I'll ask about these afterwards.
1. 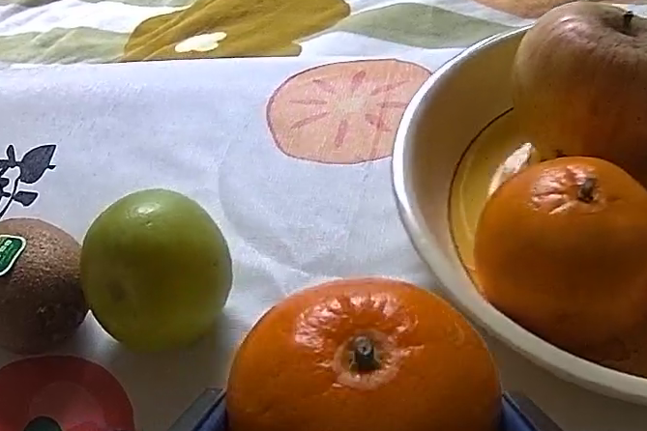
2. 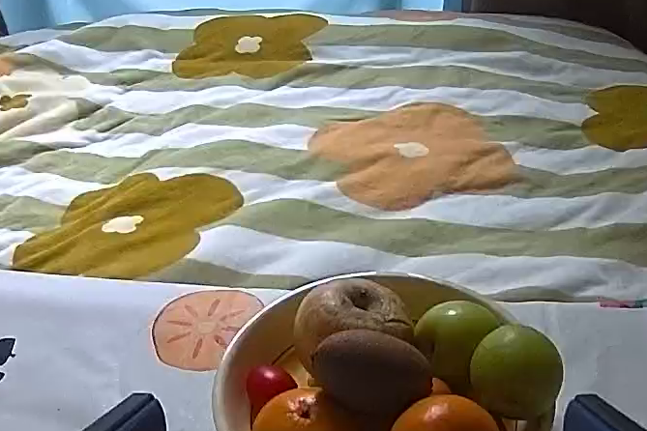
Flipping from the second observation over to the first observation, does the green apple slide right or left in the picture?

Left.

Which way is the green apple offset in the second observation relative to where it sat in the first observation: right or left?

Right.

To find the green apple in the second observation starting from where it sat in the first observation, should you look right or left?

Right.

